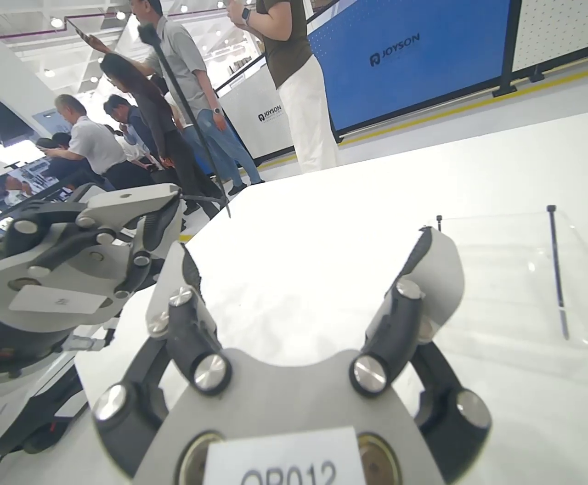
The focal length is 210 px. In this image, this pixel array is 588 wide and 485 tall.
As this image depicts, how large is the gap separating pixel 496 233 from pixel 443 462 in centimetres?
24.6

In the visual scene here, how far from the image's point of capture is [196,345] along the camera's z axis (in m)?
0.065

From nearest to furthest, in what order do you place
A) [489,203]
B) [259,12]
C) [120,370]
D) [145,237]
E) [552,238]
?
1. [145,237]
2. [552,238]
3. [489,203]
4. [120,370]
5. [259,12]

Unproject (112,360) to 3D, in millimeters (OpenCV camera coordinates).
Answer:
(-323, 218, 334)

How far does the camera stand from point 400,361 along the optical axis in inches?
2.45

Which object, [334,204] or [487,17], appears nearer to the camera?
[334,204]

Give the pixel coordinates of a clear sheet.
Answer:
(505, 256)

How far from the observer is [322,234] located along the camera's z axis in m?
0.347

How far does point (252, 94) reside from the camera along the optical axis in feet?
7.683

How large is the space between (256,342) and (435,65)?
230.8cm

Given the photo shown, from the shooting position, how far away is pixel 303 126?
3.581 ft

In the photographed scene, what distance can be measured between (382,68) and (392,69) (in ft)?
0.280

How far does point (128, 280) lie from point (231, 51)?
380.6 cm

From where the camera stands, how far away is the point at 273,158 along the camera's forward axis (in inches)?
115.71

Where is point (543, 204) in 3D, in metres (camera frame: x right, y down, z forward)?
(0.253, -0.024, 0.221)

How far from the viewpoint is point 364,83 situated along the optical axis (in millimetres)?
1926

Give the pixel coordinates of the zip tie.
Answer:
(184, 109)

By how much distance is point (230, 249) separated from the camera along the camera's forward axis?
1.423ft

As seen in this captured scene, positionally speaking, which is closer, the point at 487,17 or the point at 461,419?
the point at 461,419
